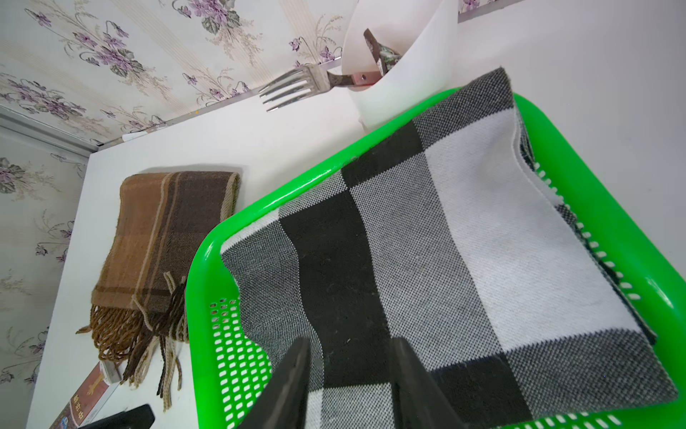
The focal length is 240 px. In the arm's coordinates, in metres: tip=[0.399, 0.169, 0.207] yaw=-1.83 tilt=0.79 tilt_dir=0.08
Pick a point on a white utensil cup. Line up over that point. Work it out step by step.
White utensil cup: pixel (408, 67)
Where the gripper would land: (392, 315)
Error right in the picture ≈ 0.031 m
Error up in the picture ≈ 0.179 m
Picture right, in the arm's axes = (cos(yaw), sin(yaw)) = (cos(-1.83), sin(-1.83)) = (-0.256, -0.967)
Picture up, in the arm's axes = (-sin(yaw), cos(yaw)) = (0.967, -0.256)
Move = error right × picture right + error up × picture up = 0.031 × (-0.256, -0.967) + 0.179 × (0.967, -0.256) = (0.165, -0.076) m
New position = tip + move = (0.399, 0.169) + (0.165, -0.076) = (0.564, 0.093) m
Length of the move = √(0.165² + (-0.076)²) = 0.182 m
Lined up to begin with (within 0.02 m)? 0.182 ≥ 0.02, so no
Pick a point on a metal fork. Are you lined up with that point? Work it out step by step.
Metal fork: pixel (315, 79)
Where the gripper would land: (392, 315)
Error right in the picture ≈ -0.048 m
Error up in the picture ≈ 0.188 m
Picture right, in the arm's axes = (cos(yaw), sin(yaw)) = (cos(-1.83), sin(-1.83)) = (-0.256, -0.967)
Picture up, in the arm's axes = (-sin(yaw), cos(yaw)) = (0.967, -0.256)
Move = error right × picture right + error up × picture up = -0.048 × (-0.256, -0.967) + 0.188 × (0.967, -0.256) = (0.194, -0.002) m
New position = tip + move = (0.399, 0.169) + (0.194, -0.002) = (0.593, 0.167) m
Length of the move = √(0.194² + (-0.002)²) = 0.194 m
Lined up (within 0.02 m)? 0.194 ≥ 0.02, so no
